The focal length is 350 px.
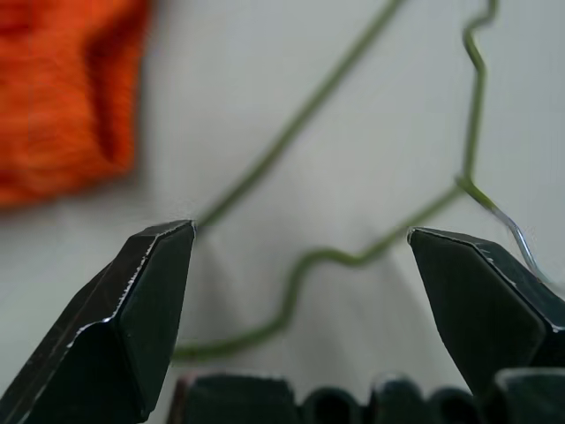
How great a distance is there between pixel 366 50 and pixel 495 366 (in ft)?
0.55

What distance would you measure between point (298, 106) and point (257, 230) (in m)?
0.06

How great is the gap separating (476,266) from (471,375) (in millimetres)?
24

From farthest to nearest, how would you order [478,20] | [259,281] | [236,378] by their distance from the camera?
[478,20], [259,281], [236,378]

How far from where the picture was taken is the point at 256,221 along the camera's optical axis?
13.8cm

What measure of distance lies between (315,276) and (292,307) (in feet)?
0.05

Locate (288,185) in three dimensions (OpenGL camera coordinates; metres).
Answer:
(0.004, 0.011, -0.147)

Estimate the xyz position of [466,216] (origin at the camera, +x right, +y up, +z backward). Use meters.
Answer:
(0.093, -0.003, -0.171)

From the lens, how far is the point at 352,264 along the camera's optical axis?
144mm

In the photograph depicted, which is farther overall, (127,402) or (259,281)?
(259,281)

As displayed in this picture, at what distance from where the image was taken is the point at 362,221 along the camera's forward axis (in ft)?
0.50

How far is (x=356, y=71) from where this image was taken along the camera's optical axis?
0.18 m

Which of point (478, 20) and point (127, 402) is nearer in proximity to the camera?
point (127, 402)

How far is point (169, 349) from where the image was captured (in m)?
0.08

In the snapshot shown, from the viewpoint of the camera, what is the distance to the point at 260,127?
152 millimetres

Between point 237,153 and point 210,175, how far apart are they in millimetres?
15

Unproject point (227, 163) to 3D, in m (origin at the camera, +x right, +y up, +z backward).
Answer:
(-0.021, 0.019, -0.142)

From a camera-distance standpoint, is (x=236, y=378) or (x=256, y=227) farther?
(x=256, y=227)

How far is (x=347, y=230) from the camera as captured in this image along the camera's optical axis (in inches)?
5.87

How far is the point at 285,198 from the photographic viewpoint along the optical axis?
0.14 meters

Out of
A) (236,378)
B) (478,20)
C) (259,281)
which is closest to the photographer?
(236,378)

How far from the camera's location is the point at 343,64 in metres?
0.18

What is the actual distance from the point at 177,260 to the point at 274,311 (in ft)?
0.18
